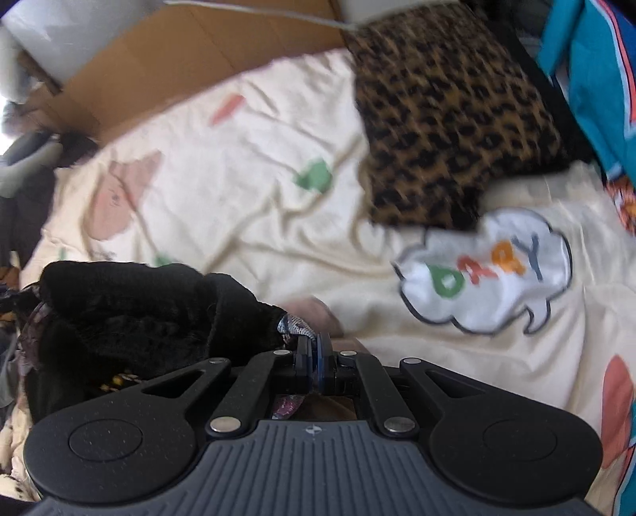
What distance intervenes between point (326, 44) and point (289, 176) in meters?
0.286

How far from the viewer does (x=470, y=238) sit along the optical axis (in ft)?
0.739

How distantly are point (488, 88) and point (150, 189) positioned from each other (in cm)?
46.1

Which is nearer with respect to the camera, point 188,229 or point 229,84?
point 188,229

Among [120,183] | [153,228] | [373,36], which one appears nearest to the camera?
[373,36]

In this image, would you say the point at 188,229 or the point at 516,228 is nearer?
the point at 516,228

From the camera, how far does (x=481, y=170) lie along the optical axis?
0.216 metres

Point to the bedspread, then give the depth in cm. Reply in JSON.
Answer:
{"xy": [258, 178], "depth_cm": 32.5}

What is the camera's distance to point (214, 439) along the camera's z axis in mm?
52

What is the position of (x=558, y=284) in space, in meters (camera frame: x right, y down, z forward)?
(0.207, 0.012, 0.191)

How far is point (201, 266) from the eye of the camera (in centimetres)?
30.5

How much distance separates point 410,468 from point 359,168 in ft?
0.887

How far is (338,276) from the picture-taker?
0.836 feet

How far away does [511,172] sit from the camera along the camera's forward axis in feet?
0.749

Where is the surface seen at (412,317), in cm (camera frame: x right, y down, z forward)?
(7.3, 3.6, 21.6)

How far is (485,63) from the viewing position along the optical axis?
0.713ft

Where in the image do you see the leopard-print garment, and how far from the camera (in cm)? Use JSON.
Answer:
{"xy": [449, 118], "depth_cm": 22.0}

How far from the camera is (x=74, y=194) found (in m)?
0.501

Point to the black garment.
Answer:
(130, 314)

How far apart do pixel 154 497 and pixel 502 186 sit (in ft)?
0.995
